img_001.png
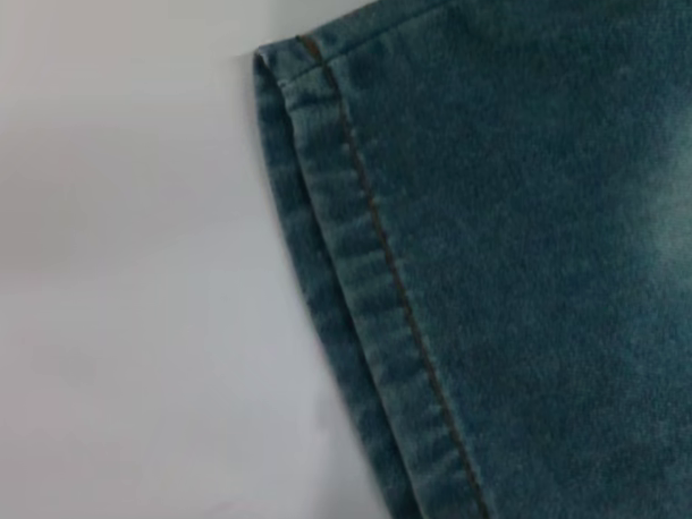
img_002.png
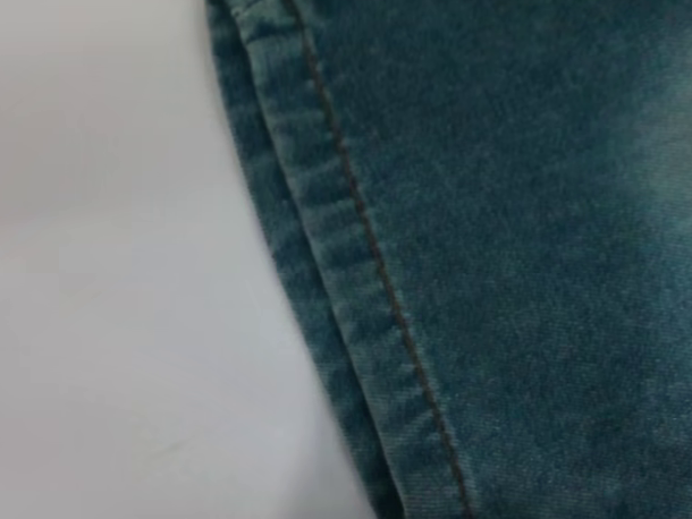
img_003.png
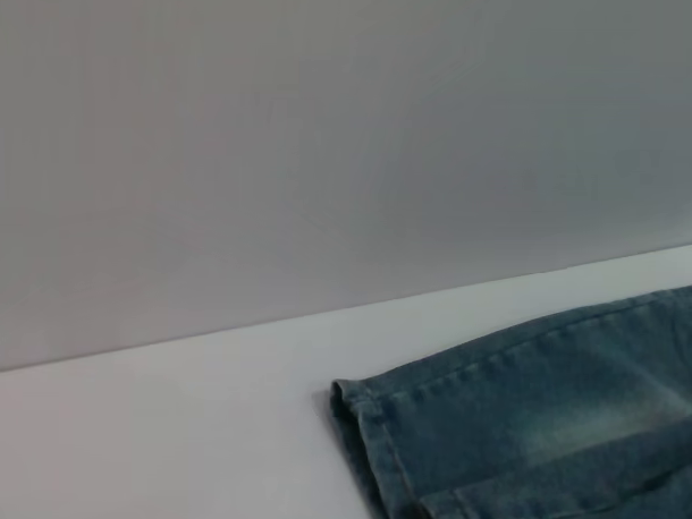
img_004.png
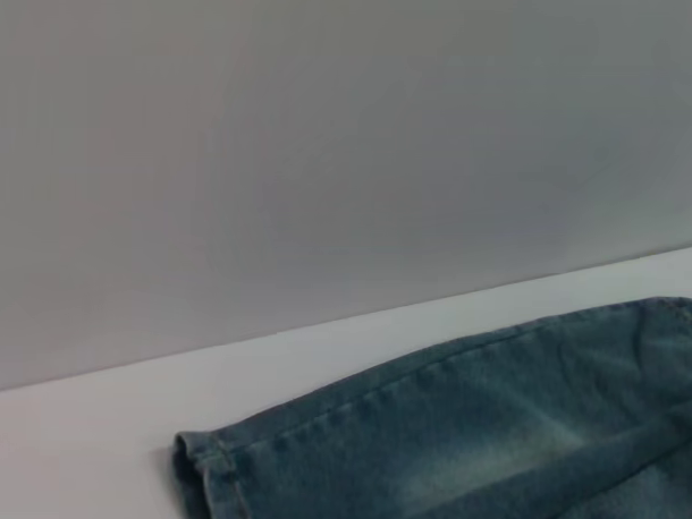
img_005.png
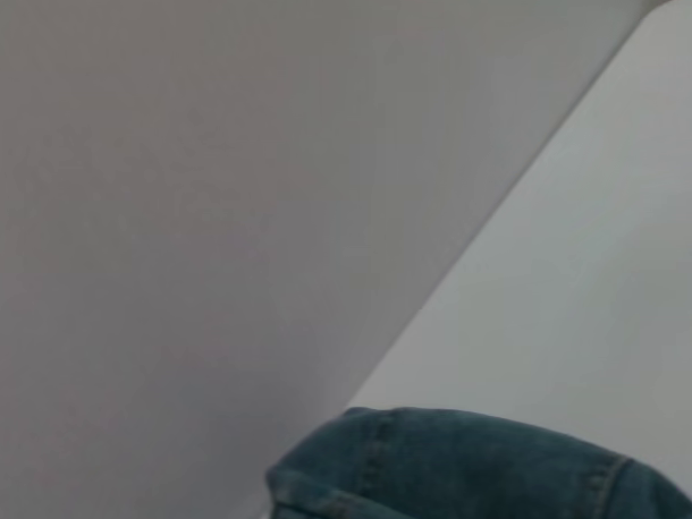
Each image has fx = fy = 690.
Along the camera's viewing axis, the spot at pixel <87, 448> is 30 centimeters out.
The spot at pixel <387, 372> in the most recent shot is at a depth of 41 centimeters.
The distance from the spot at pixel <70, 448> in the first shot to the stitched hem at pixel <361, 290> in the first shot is 10 centimeters.
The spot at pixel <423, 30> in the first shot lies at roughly 22 centimeters from the camera.
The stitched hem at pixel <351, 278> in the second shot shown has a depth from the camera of 20 centimeters.
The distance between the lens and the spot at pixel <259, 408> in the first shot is 21 centimeters.
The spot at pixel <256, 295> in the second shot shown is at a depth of 20 centimeters.
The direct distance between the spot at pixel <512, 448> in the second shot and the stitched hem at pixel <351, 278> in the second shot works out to 6 centimeters.
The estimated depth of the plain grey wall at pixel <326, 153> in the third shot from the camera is 33 centimeters.
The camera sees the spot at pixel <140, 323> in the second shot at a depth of 20 centimeters.
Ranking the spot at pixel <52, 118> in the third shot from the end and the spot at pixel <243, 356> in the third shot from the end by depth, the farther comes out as the spot at pixel <243, 356> in the third shot from the end.
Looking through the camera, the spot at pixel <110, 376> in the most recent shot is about 30 centimeters away.
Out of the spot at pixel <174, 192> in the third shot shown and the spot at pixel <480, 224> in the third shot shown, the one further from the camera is the spot at pixel <480, 224> in the third shot shown.
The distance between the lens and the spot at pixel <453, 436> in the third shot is 35 centimeters.
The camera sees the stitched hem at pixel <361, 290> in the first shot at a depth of 21 centimeters.
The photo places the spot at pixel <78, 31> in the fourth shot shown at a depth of 24 centimeters.
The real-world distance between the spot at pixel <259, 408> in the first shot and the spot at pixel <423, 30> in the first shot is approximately 13 centimeters.
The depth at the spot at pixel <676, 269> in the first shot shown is 21 centimeters.
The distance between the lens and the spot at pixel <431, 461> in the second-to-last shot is 34 centimeters.
